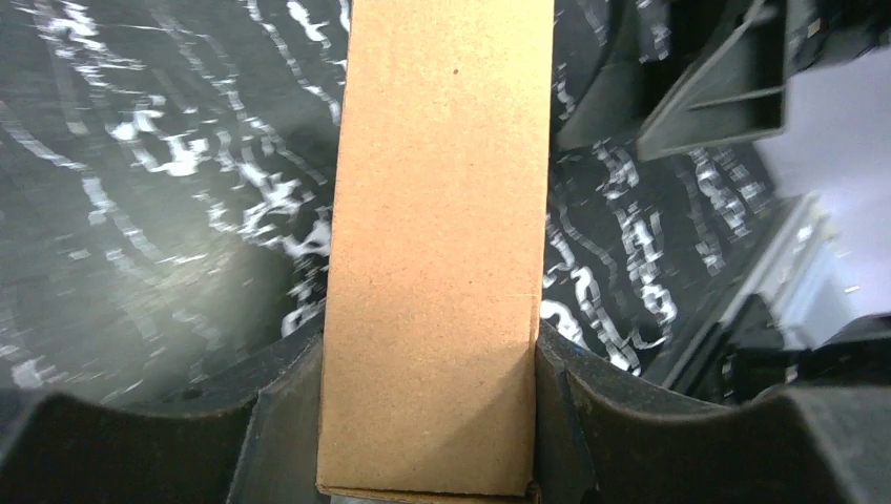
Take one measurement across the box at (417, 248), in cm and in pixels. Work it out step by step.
True size ≈ 5.1 cm
Edges: (332, 245), (542, 253)
Size in pixels = √((542 − 332)² + (253 − 245)²) = 210 px
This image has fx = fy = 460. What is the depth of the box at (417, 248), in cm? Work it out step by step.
Depth = focal length × true size / size in pixels = 460 × 5.1 / 210 = 11.2 cm
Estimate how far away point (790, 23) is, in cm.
21.7
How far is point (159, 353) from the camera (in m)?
0.202
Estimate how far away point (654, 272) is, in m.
0.411
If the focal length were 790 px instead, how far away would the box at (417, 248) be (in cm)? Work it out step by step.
Depth = focal length × true size / size in pixels = 790 × 5.1 / 210 = 19.2 cm
